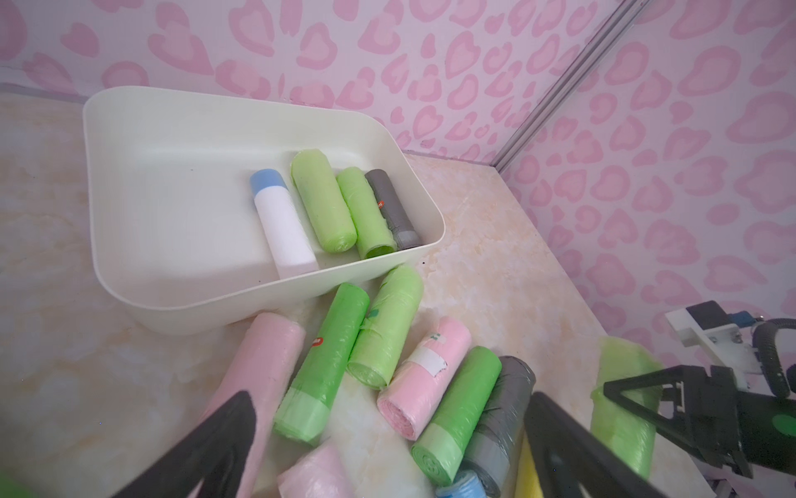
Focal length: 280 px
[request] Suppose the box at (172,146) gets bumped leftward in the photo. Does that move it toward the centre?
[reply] no
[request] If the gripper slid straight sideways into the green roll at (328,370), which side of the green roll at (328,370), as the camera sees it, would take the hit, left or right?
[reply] right
